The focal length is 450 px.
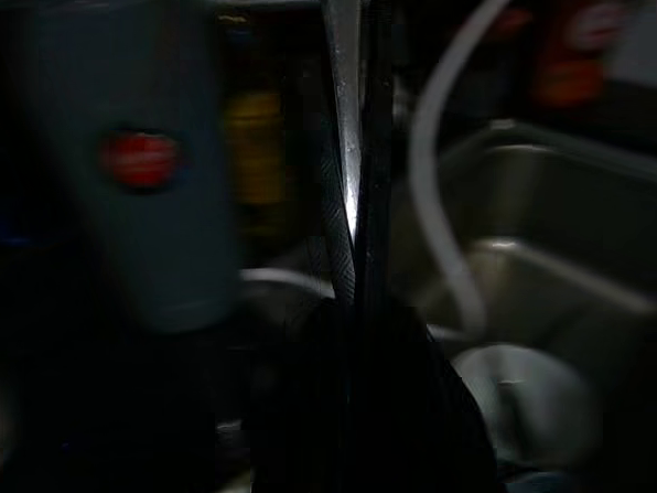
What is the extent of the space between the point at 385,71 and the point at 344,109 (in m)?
0.01

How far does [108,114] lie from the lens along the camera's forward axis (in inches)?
9.26

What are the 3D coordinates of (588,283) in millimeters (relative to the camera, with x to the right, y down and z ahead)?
(388, 56, 667)

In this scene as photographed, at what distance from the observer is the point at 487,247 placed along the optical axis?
2.366 ft

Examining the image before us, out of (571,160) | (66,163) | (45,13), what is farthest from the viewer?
(571,160)

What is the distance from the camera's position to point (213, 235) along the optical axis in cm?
31.7

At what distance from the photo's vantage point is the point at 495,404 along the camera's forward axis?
514mm

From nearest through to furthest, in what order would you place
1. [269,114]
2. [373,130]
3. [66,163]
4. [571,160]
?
[373,130], [66,163], [269,114], [571,160]

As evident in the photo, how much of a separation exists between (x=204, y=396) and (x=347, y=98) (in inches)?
10.66

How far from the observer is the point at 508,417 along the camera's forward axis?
0.50 metres

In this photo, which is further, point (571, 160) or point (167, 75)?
point (571, 160)

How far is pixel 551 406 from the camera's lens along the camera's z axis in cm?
51.5

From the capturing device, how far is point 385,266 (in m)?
0.10

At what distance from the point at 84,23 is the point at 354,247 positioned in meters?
0.20

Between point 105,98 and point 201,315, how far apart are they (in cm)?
17.6

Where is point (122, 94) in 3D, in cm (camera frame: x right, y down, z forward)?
(-10.7, -7.9, 23.3)

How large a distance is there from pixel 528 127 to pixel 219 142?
0.53m

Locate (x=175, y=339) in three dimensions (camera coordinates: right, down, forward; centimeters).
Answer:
(-12.2, 7.4, 35.4)

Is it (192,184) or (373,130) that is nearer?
(373,130)

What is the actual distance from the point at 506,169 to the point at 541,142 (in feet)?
0.19

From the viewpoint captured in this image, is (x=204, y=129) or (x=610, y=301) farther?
(x=610, y=301)

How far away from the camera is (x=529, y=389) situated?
1.750ft

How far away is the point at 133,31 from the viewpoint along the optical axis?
221 millimetres
